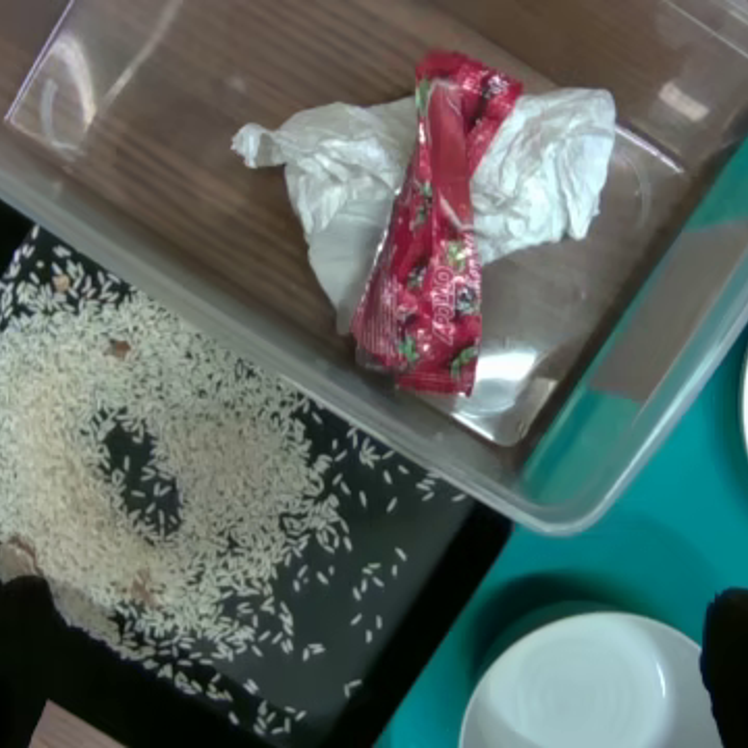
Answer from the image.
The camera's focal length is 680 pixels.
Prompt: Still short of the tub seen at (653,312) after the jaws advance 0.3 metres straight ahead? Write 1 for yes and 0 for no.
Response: 0

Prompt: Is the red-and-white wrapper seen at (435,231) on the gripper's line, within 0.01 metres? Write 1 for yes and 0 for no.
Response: 0

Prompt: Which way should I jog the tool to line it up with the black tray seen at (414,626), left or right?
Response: right

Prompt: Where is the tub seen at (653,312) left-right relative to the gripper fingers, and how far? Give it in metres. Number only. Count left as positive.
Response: -0.111

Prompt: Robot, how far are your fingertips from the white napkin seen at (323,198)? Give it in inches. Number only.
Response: 8.1

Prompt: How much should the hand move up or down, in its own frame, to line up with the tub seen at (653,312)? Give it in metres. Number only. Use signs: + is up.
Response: -0.027

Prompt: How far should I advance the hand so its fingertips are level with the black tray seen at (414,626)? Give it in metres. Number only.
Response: 0.166

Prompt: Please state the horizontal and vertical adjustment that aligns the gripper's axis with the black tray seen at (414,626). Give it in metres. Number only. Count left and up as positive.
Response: (-0.014, -0.177)

